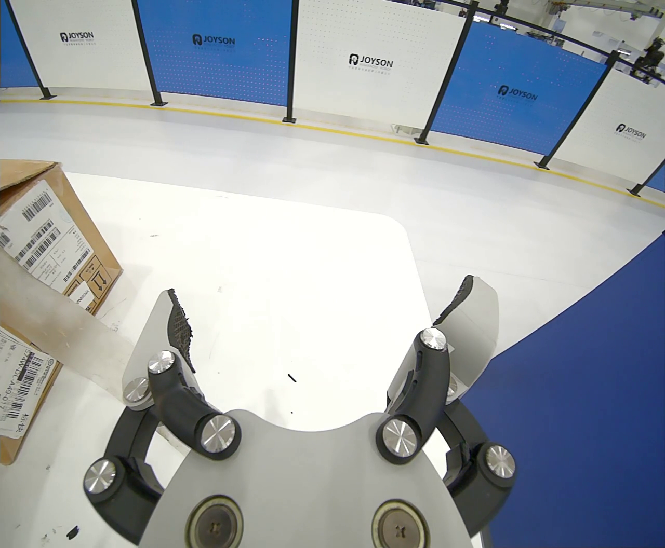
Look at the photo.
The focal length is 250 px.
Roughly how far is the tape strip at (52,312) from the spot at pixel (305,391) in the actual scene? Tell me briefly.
It comes to 255 mm.
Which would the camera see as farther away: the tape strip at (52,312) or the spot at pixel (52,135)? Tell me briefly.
The spot at pixel (52,135) is deeper.
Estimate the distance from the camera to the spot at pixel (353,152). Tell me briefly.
2204 mm, roughly.
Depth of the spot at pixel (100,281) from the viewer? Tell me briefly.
317 mm, roughly.
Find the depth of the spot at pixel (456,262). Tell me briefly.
I'd estimate 1407 mm.
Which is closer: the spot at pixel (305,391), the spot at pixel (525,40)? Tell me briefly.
The spot at pixel (305,391), I think.
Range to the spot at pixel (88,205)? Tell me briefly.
Approximately 435 mm.
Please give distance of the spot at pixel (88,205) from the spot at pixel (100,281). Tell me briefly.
Best guess: 215 mm.
